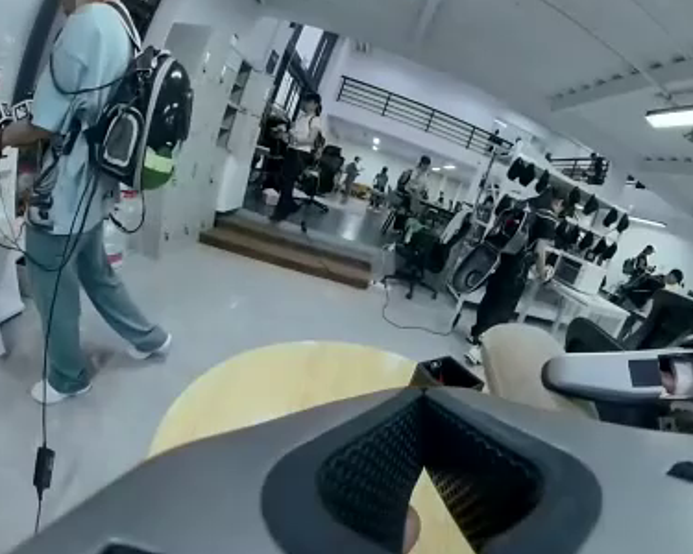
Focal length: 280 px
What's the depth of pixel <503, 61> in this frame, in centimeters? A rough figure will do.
approx. 211 cm

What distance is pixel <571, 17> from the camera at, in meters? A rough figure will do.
approx. 1.06 m

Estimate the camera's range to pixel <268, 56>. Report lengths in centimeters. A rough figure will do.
approx. 309 cm

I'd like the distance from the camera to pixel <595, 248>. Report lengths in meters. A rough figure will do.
approx. 2.40 m

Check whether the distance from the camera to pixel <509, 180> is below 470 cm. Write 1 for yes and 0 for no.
1

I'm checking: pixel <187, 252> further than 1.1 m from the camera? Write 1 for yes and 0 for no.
1

